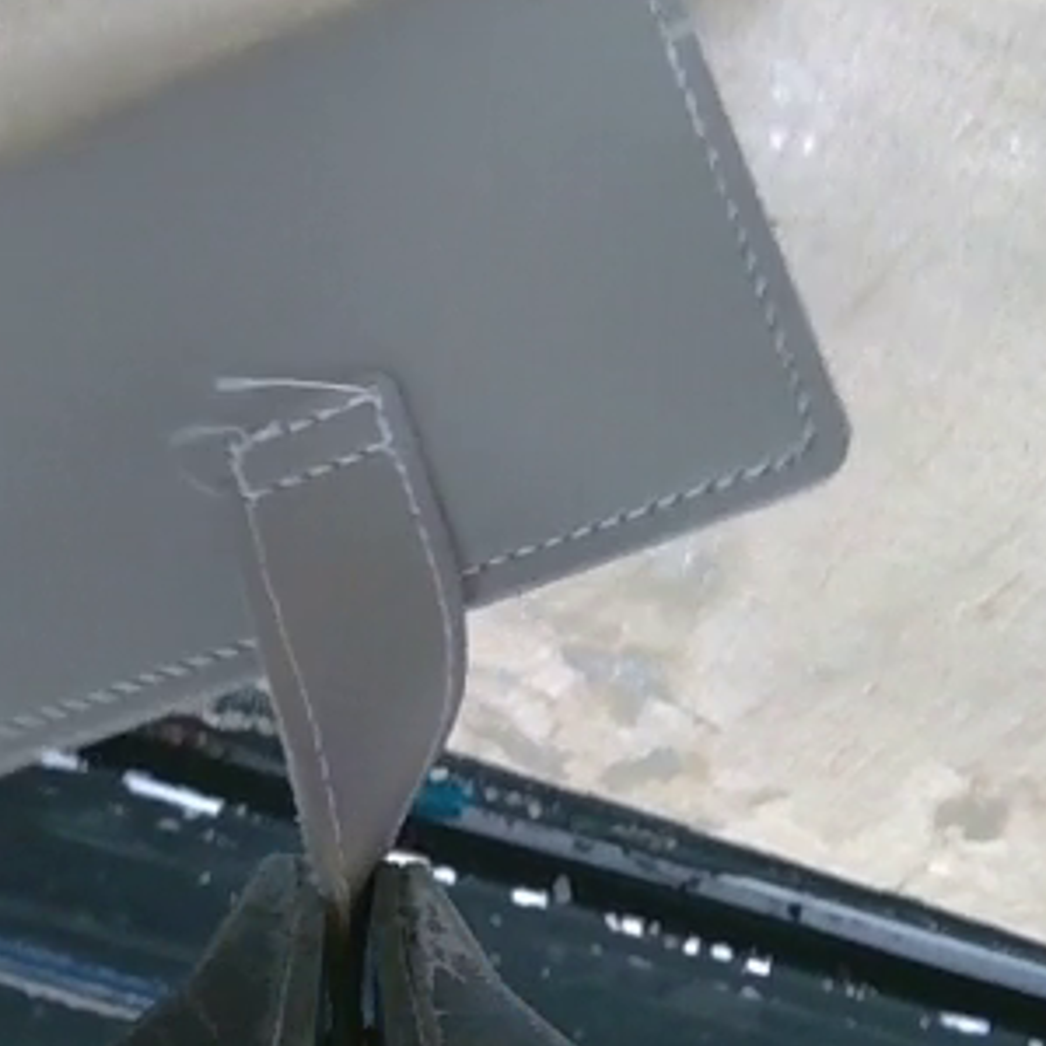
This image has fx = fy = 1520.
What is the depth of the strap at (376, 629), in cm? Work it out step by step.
Physical size ≈ 2.1 cm
Edge pixels: (259, 656), (464, 609)
Apparent size = √((464 − 259)² + (656 − 609)²) = 210 px
Distance from the camera = focal length × physical size ÷ apparent size = 1520 × 2.1 ÷ 210 = 15.2 cm
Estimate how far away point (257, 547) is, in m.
0.16
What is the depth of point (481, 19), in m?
0.17
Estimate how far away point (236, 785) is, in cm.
27.9
